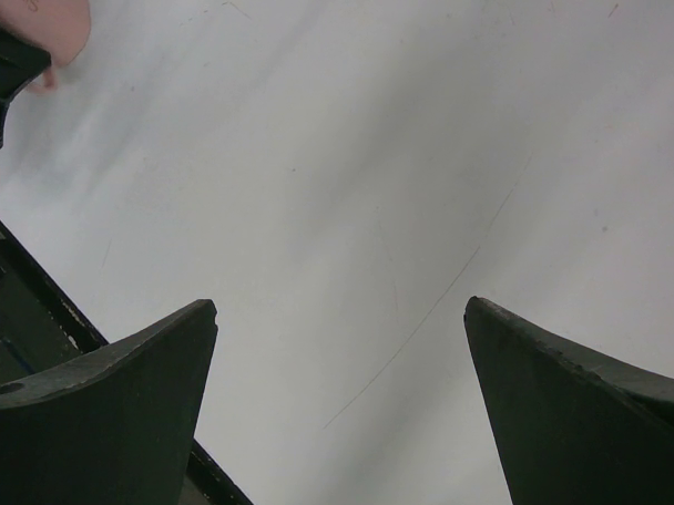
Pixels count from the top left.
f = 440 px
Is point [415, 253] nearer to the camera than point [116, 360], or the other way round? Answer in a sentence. I'd say point [116, 360].
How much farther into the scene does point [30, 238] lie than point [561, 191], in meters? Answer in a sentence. Point [30, 238] sits 0.132 m further back.
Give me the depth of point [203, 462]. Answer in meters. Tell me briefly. Looks like 0.376 m.
